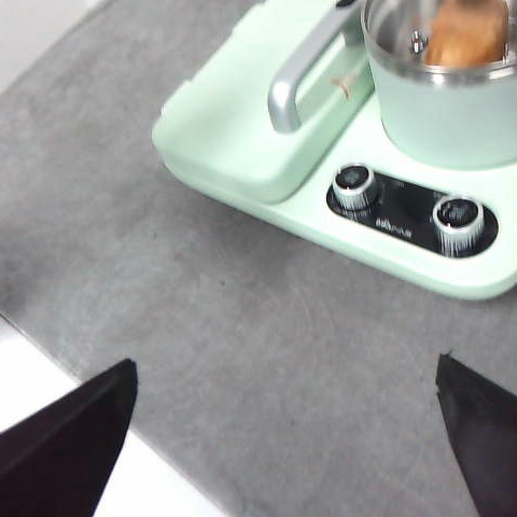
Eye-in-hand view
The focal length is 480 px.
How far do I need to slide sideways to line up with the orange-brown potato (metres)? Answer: right 0.121 meters
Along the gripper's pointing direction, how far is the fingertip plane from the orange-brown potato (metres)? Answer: 0.255 meters
